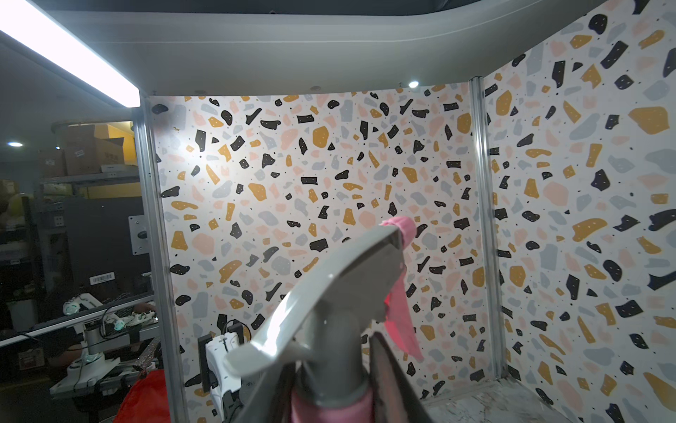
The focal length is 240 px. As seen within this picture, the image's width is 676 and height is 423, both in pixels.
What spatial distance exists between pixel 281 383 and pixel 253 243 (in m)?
0.68

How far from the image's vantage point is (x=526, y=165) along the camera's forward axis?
2.246 feet

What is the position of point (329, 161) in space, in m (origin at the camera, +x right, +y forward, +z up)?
(-0.014, 0.758, 0.145)

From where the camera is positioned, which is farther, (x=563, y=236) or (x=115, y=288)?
(x=115, y=288)

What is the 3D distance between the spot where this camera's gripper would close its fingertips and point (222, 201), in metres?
0.68

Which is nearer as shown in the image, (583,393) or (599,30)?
(599,30)

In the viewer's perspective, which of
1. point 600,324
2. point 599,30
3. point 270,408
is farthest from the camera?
point 600,324

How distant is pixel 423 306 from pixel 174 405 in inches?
30.46

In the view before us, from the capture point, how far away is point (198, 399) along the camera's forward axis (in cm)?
67.0

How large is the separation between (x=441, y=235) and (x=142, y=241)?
966mm

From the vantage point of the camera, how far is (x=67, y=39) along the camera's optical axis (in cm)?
38.7

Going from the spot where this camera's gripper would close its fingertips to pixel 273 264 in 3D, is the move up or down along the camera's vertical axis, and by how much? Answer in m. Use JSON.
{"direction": "down", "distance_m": 0.102}

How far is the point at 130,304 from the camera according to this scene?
68.4cm

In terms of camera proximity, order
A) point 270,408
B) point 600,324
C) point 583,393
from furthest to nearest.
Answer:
point 583,393, point 600,324, point 270,408

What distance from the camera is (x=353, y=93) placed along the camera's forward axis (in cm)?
77.5

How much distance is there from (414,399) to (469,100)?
0.96 metres

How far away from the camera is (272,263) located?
71.9 cm

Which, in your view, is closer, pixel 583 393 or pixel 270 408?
pixel 270 408

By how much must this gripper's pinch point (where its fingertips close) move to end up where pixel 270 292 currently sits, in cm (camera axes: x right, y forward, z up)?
(-18.9, 62.2, -18.1)

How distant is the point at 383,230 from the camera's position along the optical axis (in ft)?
0.31

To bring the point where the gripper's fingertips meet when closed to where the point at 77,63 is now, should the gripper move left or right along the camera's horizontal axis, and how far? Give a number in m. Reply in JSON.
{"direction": "left", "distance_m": 0.451}

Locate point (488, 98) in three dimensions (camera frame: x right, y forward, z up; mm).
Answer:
(512, 779, 343)

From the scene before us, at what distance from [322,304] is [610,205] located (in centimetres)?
75.2

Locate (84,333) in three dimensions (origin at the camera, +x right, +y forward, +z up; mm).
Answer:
(-678, 644, -315)

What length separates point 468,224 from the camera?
82.3cm

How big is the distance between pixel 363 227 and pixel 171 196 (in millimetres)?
566

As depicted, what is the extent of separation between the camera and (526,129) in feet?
2.20
